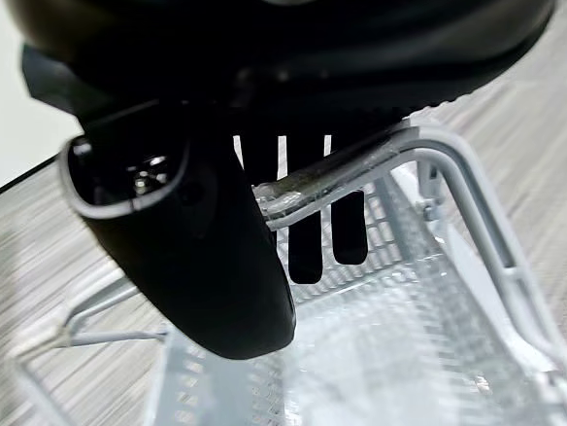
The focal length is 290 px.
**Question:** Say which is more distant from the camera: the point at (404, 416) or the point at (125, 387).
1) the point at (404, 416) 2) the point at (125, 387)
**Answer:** 2

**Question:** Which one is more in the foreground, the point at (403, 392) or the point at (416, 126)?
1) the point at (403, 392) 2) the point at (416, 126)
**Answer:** 2

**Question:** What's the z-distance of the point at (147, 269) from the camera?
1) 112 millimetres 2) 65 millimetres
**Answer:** 2

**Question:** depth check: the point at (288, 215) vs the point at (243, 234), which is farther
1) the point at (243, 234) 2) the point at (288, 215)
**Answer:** 2

